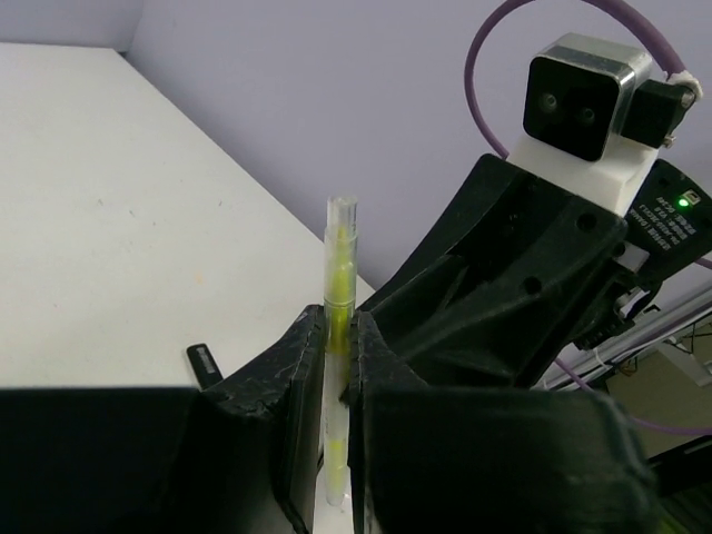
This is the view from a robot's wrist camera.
The yellow pen @ (339, 236) sits 39 mm from the gripper's fingertips.
